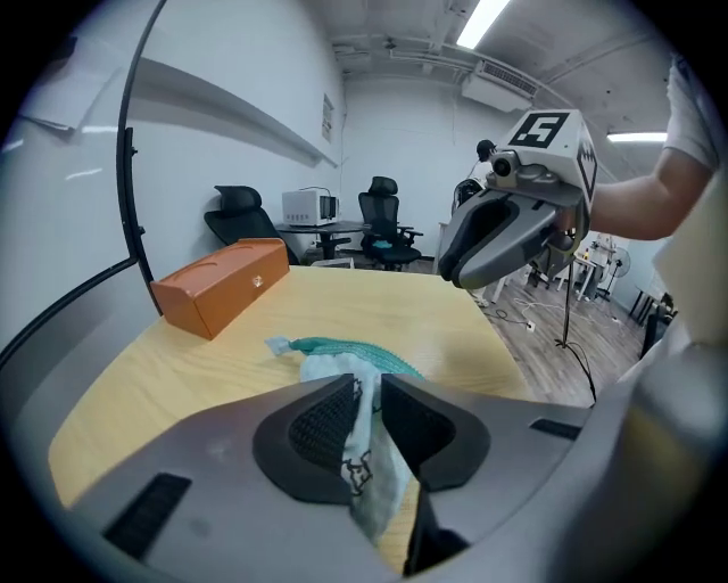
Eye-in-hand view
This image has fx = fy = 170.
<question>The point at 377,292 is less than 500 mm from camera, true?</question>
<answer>Yep</answer>
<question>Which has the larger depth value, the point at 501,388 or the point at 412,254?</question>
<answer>The point at 412,254</answer>
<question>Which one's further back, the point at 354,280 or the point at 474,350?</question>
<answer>The point at 354,280</answer>
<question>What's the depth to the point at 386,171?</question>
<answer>2308 mm</answer>
